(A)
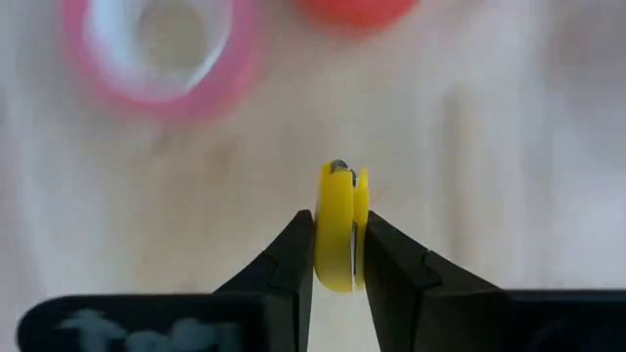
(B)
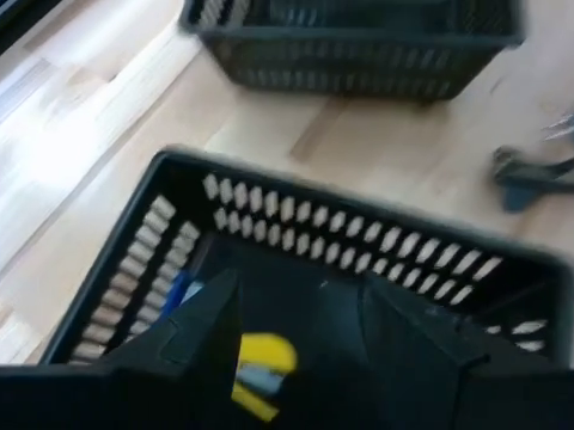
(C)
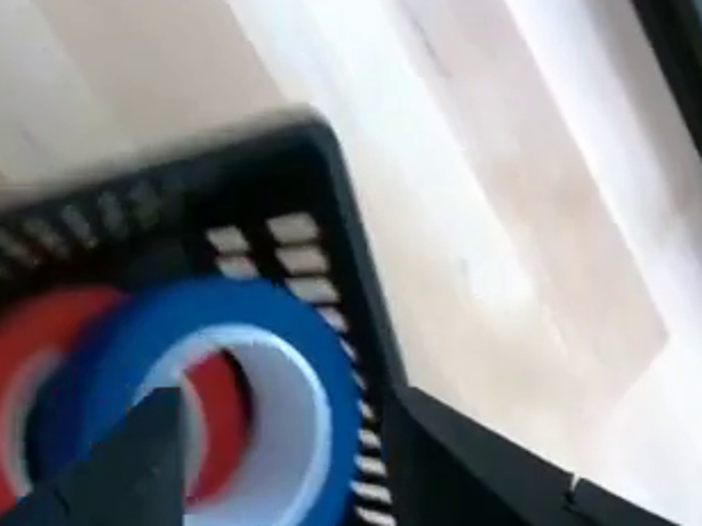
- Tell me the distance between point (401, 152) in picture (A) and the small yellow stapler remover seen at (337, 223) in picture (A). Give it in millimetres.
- 61 mm
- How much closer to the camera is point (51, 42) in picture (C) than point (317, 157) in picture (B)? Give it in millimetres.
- 45 mm
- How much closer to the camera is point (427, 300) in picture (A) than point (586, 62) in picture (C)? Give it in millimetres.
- 213 mm
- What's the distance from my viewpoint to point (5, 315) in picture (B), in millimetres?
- 189 mm
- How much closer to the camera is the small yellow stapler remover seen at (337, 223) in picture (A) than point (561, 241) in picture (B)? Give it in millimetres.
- 94 mm
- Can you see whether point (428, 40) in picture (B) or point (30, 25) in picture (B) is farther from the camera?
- Point (30, 25) in picture (B)
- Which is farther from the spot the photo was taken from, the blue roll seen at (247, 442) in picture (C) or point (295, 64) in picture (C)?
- Point (295, 64) in picture (C)
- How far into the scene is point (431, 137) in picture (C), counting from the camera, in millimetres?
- 235 mm
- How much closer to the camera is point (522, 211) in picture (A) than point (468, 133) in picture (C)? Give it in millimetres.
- 97 mm
